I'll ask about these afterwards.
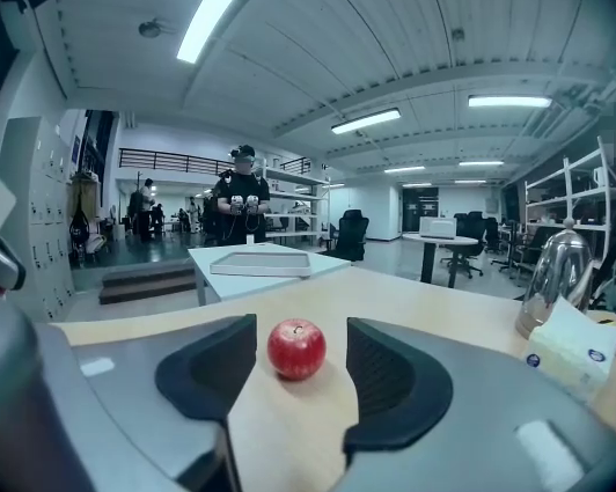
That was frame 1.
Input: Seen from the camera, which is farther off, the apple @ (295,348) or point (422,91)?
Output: Point (422,91)
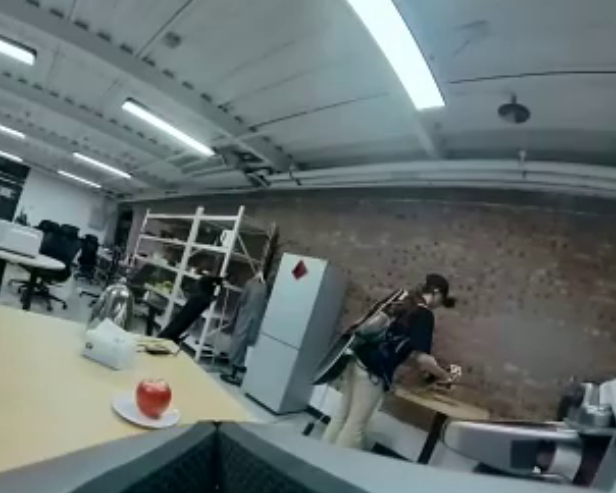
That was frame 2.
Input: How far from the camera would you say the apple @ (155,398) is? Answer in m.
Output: 0.52 m
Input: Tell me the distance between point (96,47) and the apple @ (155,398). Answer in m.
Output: 3.03 m
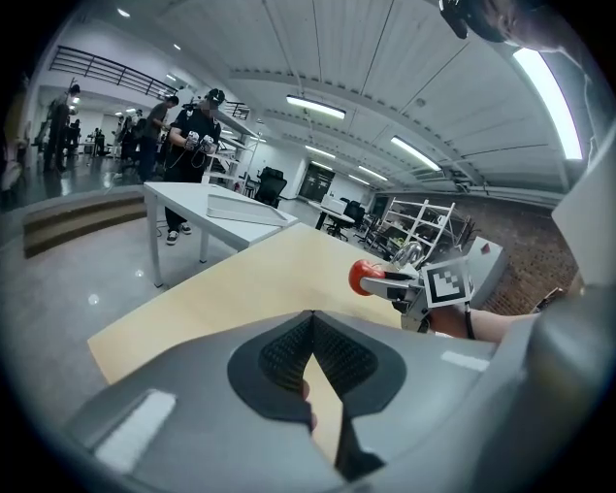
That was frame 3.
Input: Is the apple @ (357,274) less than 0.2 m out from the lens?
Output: No
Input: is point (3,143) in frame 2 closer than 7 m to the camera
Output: Yes
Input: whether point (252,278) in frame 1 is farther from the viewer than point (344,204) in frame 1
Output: No
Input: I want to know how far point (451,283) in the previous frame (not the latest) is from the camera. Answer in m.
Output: 2.77 m
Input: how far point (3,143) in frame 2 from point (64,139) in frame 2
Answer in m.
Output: 1.10 m
